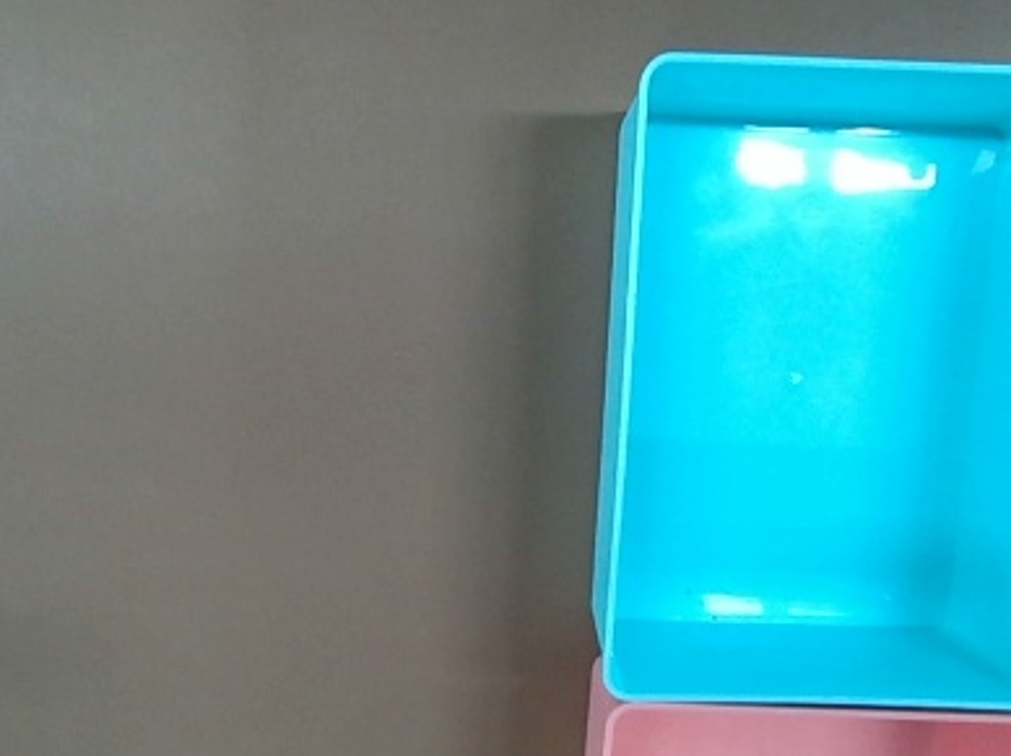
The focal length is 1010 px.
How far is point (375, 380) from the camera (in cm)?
59.2
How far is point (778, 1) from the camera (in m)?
0.557
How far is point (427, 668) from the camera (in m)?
0.622
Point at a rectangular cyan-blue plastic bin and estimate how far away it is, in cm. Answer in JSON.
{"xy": [871, 250], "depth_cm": 57.8}
